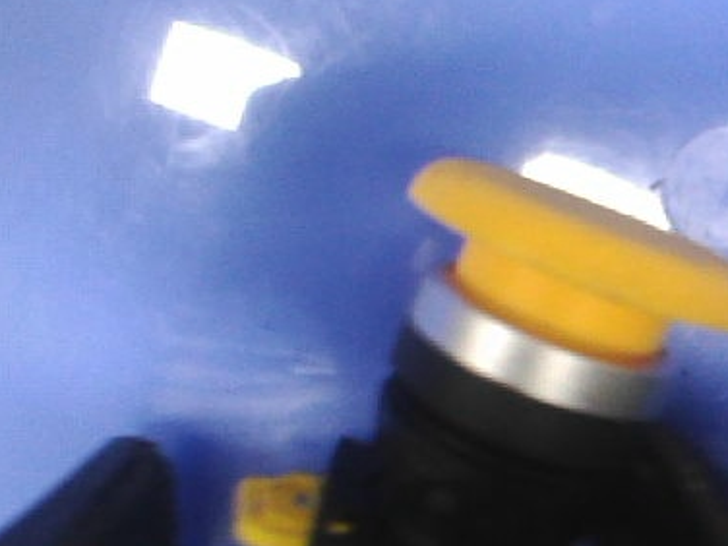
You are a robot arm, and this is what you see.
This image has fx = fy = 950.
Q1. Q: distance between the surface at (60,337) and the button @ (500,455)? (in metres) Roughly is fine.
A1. 0.06 metres.

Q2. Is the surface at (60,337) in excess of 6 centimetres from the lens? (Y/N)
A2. Y.

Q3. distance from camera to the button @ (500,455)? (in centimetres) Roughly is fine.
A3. 10 centimetres.

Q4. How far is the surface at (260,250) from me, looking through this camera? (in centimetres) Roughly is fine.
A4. 12 centimetres.

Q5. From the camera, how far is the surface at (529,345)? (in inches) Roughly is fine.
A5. 4 inches.

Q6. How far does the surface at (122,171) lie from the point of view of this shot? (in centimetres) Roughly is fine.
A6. 12 centimetres.

